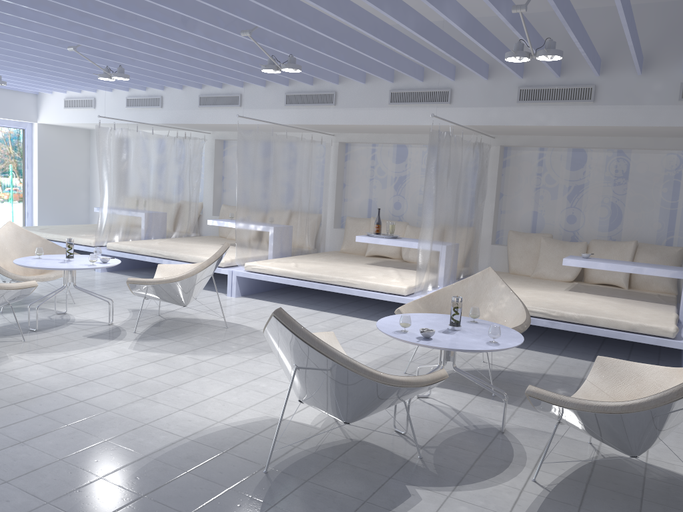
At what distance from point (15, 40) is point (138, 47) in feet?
3.89

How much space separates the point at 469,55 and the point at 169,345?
367 centimetres

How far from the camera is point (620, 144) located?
6.34 meters

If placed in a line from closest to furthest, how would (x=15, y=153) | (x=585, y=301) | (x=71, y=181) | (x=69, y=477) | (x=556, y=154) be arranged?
(x=69, y=477) < (x=585, y=301) < (x=556, y=154) < (x=71, y=181) < (x=15, y=153)

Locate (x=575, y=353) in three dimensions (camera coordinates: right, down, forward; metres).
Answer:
(2.01, 0.84, 5.06)

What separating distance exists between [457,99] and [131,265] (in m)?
4.80

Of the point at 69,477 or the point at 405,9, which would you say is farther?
the point at 405,9

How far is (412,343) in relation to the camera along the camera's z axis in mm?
3037

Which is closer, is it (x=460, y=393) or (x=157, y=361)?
(x=460, y=393)

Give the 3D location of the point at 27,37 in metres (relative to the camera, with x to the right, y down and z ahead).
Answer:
(-2.86, -1.99, 5.39)

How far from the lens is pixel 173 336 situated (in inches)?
190

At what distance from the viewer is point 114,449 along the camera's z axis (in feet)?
9.23

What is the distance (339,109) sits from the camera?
270 inches

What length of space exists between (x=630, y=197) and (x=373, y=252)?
305cm

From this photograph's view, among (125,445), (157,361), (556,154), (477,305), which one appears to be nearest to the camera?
(125,445)

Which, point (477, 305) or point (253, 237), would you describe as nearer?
point (477, 305)

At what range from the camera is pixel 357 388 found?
8.47 feet

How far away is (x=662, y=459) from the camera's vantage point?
3.08 m

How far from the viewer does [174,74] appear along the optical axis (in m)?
6.96

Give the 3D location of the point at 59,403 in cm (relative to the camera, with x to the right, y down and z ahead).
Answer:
(-159, 83, 332)

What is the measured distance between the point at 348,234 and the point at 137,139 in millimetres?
3114

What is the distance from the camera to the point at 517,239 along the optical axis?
271 inches

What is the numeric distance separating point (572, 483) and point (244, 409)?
177 centimetres
